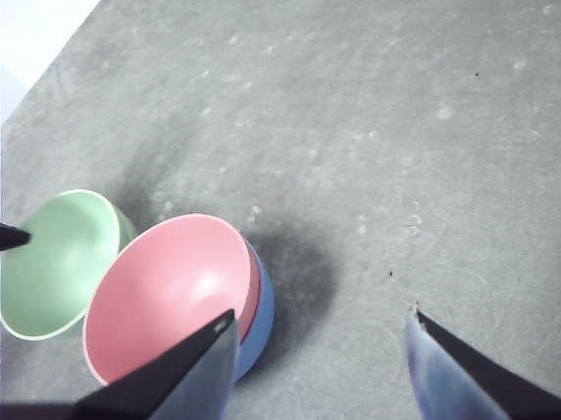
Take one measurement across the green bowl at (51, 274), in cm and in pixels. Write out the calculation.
Actual size: about 14.9 cm
Edge pixels: (10, 332), (100, 196)
Size in pixels = sqrt((100 - 10)^2 + (332 - 196)^2) = 163 px
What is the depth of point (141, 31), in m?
0.772
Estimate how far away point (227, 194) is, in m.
0.508
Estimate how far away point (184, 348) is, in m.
0.101
